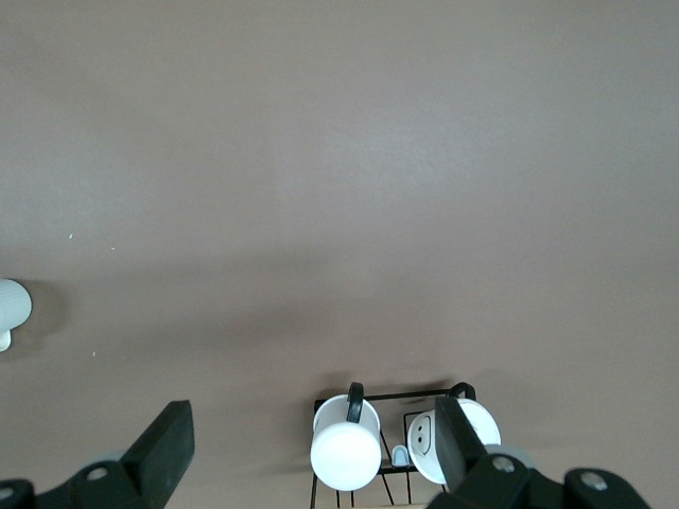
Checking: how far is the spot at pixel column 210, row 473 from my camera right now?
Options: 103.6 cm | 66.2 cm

66.2 cm

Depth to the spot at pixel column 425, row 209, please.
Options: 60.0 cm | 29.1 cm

60.0 cm

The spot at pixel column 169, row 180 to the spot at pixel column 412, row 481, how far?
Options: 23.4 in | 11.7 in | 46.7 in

23.4 in

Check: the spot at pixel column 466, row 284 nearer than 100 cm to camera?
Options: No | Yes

Yes

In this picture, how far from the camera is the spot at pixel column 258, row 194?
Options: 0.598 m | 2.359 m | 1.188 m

0.598 m

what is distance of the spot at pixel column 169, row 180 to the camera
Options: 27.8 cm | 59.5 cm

59.5 cm

